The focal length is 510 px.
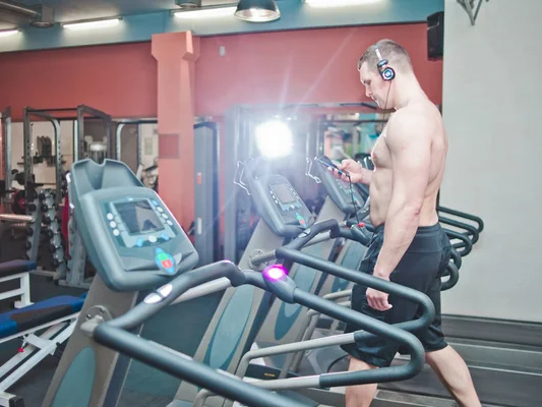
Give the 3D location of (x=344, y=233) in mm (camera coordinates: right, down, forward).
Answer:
(313, 128, 2190)

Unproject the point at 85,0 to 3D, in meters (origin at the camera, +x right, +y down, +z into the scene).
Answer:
(-2.42, -2.65, 6.71)

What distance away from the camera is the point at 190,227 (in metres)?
6.73

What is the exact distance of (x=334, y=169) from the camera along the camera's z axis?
2.51 metres

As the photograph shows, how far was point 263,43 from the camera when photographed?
22.1ft

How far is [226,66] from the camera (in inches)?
271

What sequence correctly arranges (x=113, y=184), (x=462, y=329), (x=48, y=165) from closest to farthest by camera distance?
(x=113, y=184) < (x=462, y=329) < (x=48, y=165)

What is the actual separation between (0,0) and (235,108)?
3506 millimetres

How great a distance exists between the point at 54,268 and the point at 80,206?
16.5ft

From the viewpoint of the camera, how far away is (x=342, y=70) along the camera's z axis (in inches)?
251

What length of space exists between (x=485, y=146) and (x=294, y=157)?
3.72 meters

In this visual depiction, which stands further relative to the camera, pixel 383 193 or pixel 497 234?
pixel 497 234

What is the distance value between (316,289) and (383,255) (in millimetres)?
1602

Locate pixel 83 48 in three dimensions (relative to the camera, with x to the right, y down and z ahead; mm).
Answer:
(-2807, -2327, 7705)

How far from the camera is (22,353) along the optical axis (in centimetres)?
282

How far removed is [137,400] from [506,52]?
3385 mm

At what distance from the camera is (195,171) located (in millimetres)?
5922

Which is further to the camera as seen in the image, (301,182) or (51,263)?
(301,182)

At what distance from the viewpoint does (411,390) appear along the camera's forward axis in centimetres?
262

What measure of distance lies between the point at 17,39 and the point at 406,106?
789 centimetres

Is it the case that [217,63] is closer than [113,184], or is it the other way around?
[113,184]

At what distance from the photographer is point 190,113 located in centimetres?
690

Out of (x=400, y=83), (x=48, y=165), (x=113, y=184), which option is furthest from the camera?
(x=48, y=165)
